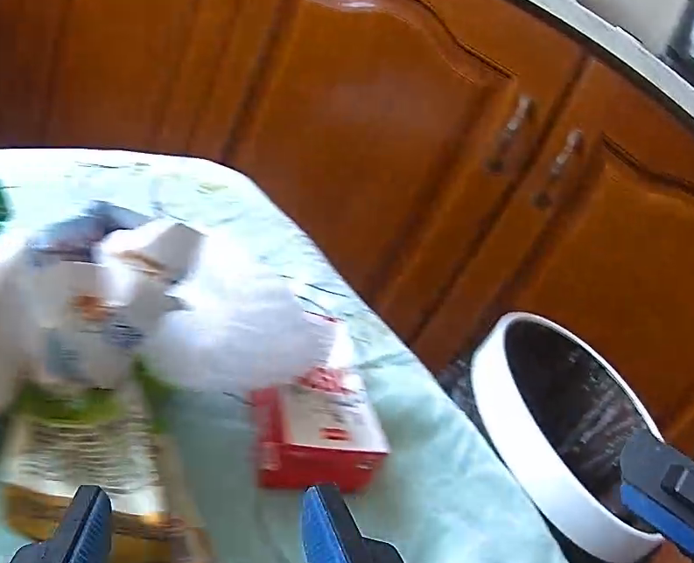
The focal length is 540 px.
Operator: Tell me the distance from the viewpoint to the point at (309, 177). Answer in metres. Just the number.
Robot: 0.762
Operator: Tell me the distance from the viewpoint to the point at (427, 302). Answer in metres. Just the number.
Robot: 0.752
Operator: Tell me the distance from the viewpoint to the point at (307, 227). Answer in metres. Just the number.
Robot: 0.790
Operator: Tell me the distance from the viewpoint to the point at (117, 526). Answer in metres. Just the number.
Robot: 0.132
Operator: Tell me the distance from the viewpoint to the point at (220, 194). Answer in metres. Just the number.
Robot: 0.376
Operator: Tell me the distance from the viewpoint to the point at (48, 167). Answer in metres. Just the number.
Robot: 0.320
